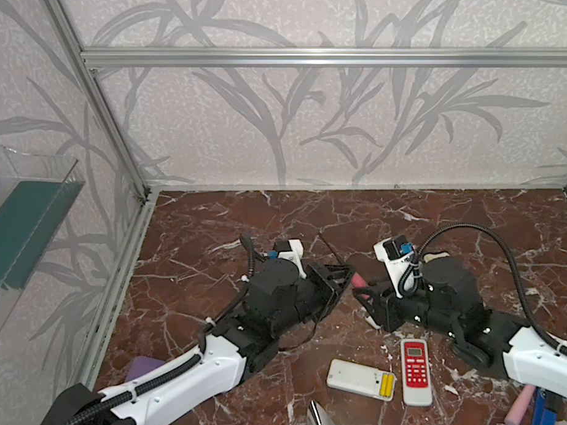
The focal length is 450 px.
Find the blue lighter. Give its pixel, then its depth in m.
(542, 422), 0.816 m
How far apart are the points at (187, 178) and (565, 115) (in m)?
1.009
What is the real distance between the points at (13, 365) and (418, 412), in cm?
74.5
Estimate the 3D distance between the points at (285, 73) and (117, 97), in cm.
40.3
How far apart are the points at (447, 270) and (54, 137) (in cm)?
82.9
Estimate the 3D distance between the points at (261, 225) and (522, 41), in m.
0.741
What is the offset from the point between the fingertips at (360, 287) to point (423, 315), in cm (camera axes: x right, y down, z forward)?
9.1, 3.0, -10.9
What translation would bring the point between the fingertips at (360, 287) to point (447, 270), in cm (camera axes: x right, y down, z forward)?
11.2, -4.6, -17.5
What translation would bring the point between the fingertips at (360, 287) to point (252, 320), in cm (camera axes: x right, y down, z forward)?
-16.7, 3.1, -14.4
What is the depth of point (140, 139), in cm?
116.2
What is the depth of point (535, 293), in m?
1.038
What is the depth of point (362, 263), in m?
1.095
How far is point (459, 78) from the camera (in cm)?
104.6
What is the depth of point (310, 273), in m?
0.735
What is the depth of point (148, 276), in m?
1.071
